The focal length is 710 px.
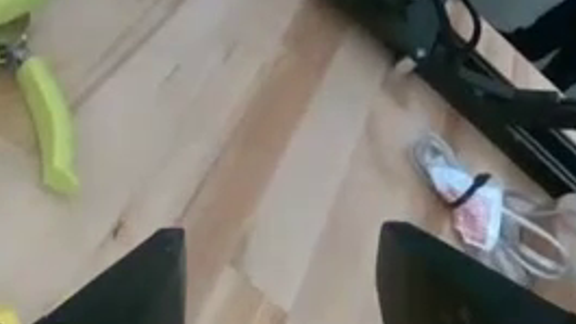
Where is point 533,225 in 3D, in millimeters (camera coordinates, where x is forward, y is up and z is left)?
(525, -45, -175)

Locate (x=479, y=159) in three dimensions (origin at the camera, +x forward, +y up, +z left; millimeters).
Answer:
(603, 3, -157)

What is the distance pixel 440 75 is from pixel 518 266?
0.173m

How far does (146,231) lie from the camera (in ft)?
1.163

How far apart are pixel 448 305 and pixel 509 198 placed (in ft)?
1.747

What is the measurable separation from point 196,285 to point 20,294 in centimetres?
9.2

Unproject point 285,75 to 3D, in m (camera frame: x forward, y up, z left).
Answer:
(0.496, 0.061, 0.003)

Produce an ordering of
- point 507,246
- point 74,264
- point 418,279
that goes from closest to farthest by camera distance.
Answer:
point 418,279 → point 74,264 → point 507,246

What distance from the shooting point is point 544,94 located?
1.989ft

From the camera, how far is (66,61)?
37.6 cm

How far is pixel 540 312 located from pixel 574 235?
51.7 cm

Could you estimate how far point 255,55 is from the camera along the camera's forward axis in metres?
0.484

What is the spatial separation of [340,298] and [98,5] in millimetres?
225

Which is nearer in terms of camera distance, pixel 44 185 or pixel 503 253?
pixel 44 185

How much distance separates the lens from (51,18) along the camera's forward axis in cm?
38.4

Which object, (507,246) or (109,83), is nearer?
(109,83)

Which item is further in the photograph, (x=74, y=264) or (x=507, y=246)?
(x=507, y=246)

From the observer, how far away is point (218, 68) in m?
0.452

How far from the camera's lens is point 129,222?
1.148 feet

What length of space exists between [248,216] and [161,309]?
32.5 cm

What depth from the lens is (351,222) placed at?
0.458m

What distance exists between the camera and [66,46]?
0.381 metres

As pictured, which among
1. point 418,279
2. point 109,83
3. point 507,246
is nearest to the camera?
point 418,279
